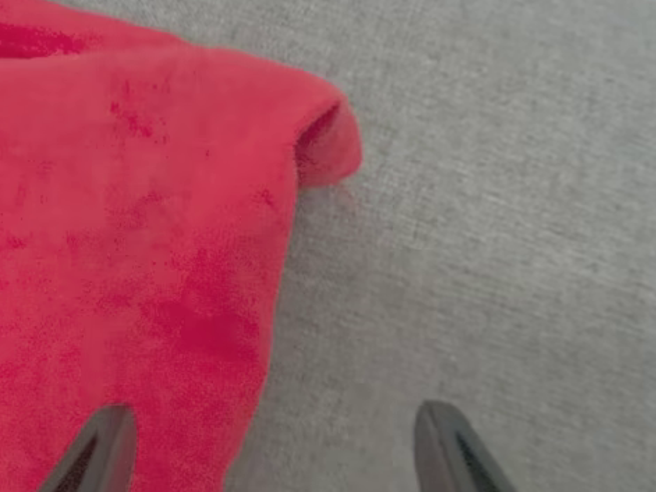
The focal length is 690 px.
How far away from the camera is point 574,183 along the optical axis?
0.580 ft

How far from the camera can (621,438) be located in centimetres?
16.1

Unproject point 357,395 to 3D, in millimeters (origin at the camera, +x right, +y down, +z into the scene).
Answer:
(6, 34, 153)

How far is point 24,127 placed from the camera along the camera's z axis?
158 millimetres

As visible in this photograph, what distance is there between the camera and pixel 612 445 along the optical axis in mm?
160

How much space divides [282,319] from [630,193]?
0.093 m

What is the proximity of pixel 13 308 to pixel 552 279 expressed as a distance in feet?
0.413

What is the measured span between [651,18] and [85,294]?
0.542ft

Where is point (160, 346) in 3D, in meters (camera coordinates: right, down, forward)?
(-0.038, 0.023, 0.149)

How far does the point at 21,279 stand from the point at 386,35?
0.108m

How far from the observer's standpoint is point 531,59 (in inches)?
7.29

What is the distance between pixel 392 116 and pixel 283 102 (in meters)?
0.028

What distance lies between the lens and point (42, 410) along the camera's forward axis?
0.141 meters

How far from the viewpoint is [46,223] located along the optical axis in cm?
15.5

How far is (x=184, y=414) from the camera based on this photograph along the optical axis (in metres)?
0.145

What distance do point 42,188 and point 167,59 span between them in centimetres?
4.3

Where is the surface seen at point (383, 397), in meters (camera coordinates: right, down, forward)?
(0.012, 0.034, 0.154)

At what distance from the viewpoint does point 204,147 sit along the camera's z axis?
160 mm
